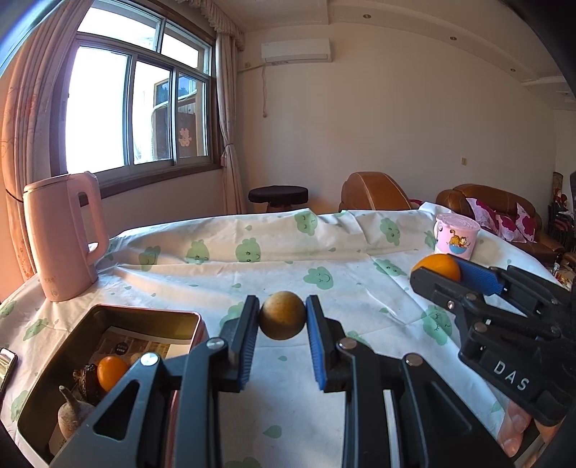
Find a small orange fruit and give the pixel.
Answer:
(111, 373)

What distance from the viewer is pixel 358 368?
6.4cm

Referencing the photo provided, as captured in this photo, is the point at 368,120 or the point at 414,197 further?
the point at 414,197

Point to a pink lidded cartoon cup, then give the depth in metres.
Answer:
[454,240], 0.320 metres

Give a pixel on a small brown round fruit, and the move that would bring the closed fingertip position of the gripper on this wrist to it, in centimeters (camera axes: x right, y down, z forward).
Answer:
(283, 316), offset (0.1, -0.1, -2.6)

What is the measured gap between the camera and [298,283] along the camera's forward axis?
1.046ft

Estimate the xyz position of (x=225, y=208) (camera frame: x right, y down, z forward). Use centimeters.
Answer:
(-62.5, -42.5, 237.2)

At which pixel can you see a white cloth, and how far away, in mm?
(288, 259), 380 mm

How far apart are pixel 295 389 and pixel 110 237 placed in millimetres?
1309

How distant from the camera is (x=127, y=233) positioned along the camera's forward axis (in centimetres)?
38.7

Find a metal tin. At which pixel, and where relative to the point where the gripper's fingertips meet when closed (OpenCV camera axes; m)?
[108, 313], offset (-0.204, 0.044, 0.060)

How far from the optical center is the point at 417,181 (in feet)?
7.064

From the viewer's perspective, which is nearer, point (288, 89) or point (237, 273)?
point (237, 273)

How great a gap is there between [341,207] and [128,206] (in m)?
1.870

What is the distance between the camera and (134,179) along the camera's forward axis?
44.15 inches

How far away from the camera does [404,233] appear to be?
0.414 metres

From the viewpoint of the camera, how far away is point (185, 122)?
1.683 m

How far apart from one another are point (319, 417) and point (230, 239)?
0.318 metres

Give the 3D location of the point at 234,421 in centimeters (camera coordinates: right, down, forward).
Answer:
(-3.7, 13.6, 12.8)

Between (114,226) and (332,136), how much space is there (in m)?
2.233

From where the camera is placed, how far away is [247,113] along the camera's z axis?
2.248 meters

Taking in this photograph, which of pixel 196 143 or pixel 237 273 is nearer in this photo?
pixel 237 273

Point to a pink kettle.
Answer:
(63, 238)
